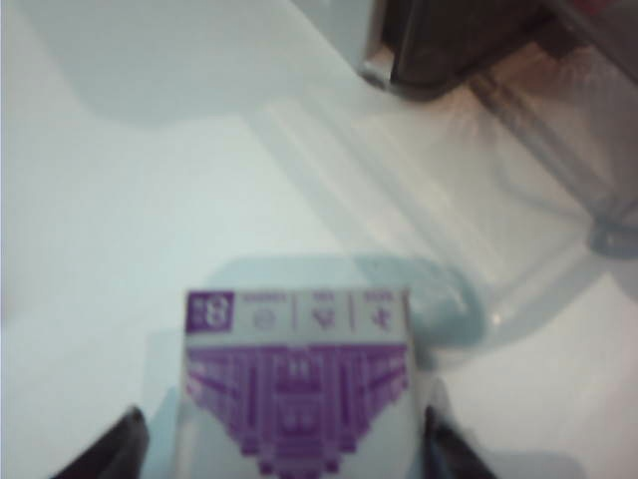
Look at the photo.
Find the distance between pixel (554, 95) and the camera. 6.7 inches.
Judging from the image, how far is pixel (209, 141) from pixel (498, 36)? 4.3 inches.
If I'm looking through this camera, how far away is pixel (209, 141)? 6.1 inches.
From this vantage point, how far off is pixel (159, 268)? 5.3 inches.
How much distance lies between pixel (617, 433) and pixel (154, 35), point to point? 7.9 inches.
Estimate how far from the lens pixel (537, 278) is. 5.6 inches.
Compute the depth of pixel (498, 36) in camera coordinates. 6.4 inches.
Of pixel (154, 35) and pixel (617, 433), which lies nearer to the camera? Pixel (617, 433).
